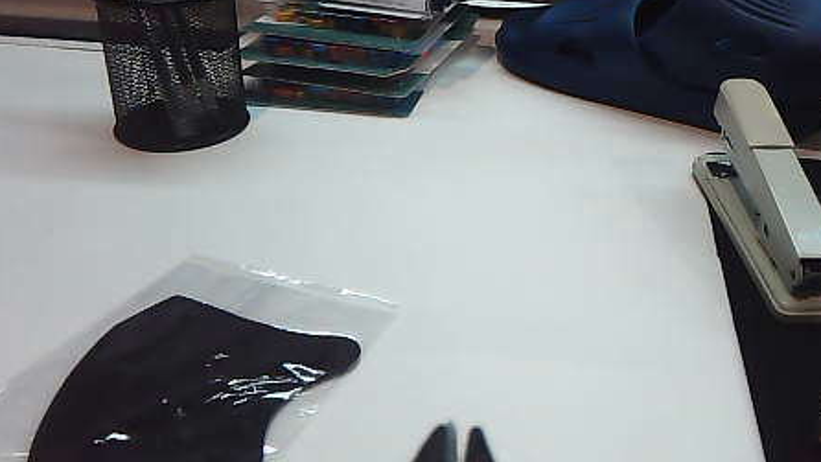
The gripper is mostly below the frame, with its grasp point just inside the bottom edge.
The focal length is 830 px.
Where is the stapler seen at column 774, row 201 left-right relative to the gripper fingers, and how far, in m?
right: 0.121 m
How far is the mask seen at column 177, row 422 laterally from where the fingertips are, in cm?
left: 13.1 cm
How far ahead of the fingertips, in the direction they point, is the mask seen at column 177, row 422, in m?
0.150 m
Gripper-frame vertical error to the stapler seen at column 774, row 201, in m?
down: 0.166 m
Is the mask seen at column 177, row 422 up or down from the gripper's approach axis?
down
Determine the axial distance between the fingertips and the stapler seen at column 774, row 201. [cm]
27.1 cm
